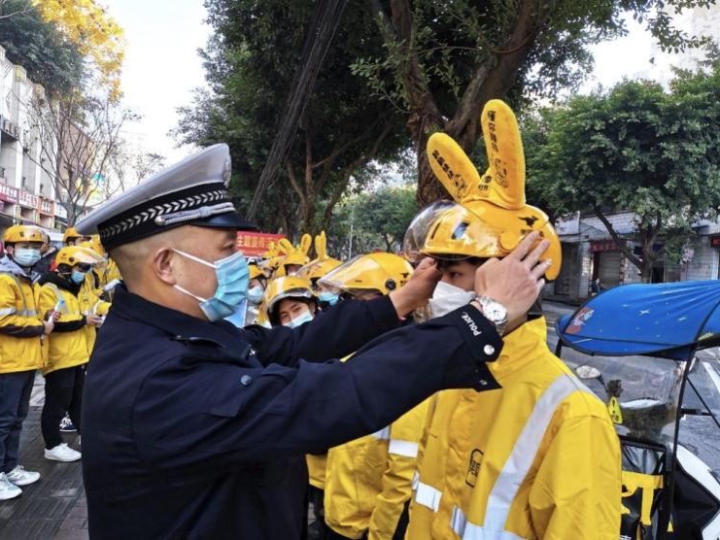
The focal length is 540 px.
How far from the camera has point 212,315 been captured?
1.51 m

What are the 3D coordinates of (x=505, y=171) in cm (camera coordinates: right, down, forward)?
(45, -30, 164)

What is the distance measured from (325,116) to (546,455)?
12.2m

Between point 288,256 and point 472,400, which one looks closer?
point 472,400

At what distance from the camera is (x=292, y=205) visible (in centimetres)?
2359

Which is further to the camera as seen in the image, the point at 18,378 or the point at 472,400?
the point at 18,378

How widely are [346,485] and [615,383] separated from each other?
6.10 feet

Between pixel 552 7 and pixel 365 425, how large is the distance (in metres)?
4.39

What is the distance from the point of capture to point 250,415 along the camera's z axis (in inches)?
44.7

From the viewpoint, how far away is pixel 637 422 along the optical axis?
308cm

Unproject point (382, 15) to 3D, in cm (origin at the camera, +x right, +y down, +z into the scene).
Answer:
(22, -255, 537)

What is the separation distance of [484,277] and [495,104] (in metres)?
0.53

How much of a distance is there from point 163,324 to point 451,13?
4.43 m

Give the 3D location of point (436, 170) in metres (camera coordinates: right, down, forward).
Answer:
(0.30, -0.39, 2.09)

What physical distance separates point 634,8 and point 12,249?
630 centimetres

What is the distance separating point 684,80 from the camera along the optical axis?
1630 cm

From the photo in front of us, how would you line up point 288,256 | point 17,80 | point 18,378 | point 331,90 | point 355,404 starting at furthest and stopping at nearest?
point 17,80 → point 331,90 → point 288,256 → point 18,378 → point 355,404

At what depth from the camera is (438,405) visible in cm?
201

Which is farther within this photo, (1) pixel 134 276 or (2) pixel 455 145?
(2) pixel 455 145

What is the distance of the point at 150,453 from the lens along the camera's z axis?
1.15 meters

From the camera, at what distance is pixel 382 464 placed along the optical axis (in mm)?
2564

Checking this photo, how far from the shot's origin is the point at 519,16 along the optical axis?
4727mm

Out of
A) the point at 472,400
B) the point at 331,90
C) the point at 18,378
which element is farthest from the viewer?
the point at 331,90
